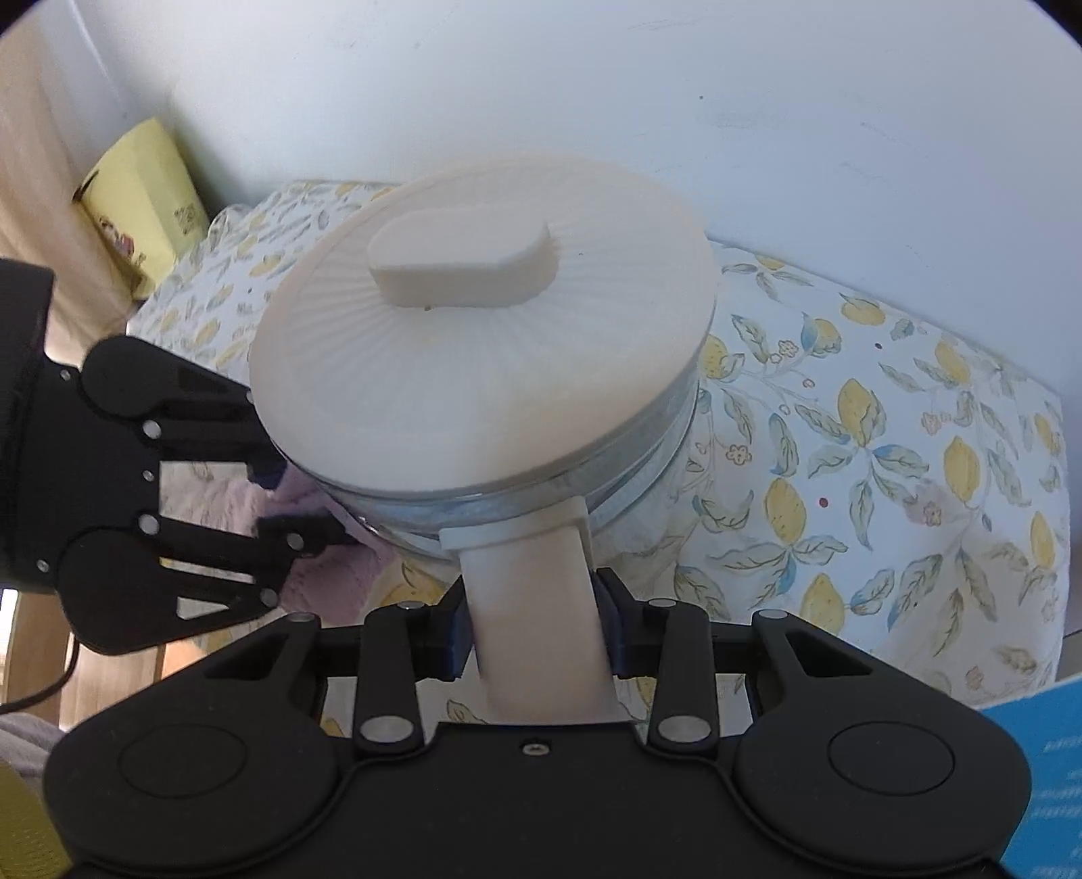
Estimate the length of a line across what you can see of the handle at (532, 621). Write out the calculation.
Real span ≈ 2.7 cm
Endpoints: (473, 633), (597, 609)
Span in pixels = sqrt((597 - 473)^2 + (633 - 609)^2) = 126 px
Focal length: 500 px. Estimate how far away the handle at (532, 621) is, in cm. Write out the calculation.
Distance from the camera = focal length * real span / span in pixels = 500 * 2.7 / 126 = 10.7 cm
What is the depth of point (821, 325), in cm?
32.1
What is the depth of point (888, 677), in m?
0.059
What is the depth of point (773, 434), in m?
0.292
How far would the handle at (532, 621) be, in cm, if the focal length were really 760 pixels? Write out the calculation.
Distance from the camera = focal length * real span / span in pixels = 760 * 2.7 / 126 = 16.3 cm
